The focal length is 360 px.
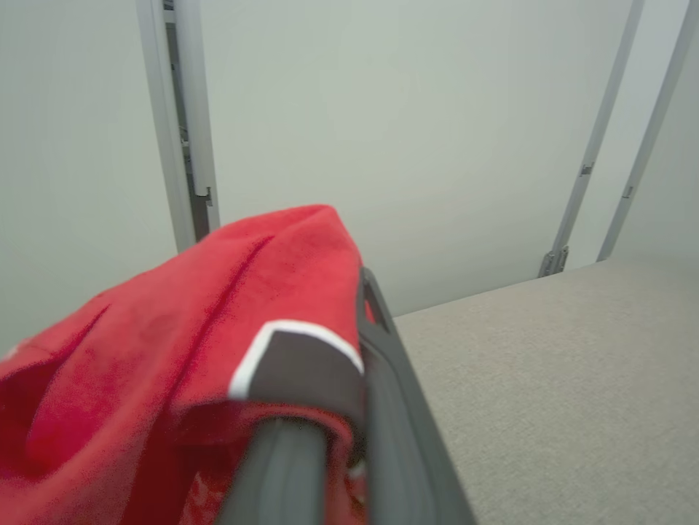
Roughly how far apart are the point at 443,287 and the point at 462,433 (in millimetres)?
681

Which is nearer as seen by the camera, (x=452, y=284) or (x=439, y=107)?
(x=439, y=107)

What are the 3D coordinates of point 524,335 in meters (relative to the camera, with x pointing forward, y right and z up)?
(0.479, 0.237, -0.099)

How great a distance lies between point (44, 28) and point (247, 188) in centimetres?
32.2

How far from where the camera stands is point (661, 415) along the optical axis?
35.7 cm

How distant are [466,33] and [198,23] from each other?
1.588 ft

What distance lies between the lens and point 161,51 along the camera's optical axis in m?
0.468

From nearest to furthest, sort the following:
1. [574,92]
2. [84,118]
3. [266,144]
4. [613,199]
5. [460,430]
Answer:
[460,430] < [84,118] < [266,144] < [574,92] < [613,199]

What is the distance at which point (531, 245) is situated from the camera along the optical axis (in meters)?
1.118

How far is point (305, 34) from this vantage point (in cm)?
53.9

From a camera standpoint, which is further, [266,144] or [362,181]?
[362,181]

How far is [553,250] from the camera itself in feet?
3.871

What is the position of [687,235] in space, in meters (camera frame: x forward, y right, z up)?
(0.842, 0.834, 0.067)

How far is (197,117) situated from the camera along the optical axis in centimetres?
52.3

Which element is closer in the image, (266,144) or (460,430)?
(460,430)

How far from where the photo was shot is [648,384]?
39.5cm

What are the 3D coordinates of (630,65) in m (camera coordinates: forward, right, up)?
(0.870, 0.721, 0.505)

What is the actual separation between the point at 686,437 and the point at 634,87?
917 mm

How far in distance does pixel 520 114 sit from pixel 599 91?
0.313 m

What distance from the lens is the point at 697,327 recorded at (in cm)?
50.0

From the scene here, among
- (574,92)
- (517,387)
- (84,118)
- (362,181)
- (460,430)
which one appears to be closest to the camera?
(460,430)

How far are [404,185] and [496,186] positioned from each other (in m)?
0.294

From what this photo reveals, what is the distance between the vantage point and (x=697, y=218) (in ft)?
2.678
